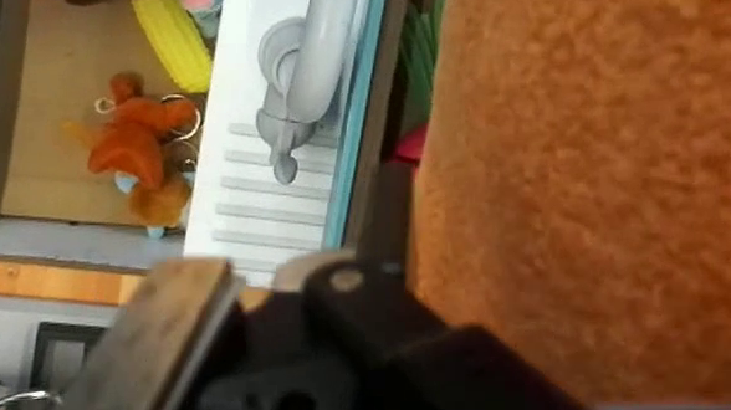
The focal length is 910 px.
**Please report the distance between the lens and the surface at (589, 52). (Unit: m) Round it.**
0.12 meters

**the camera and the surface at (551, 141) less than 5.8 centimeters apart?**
no

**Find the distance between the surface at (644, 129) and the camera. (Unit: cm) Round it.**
12 centimeters

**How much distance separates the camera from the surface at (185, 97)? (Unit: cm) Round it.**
65 centimeters

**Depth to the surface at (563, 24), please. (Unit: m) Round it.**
0.12 meters

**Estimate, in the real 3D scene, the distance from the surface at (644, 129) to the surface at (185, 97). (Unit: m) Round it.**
0.56 meters

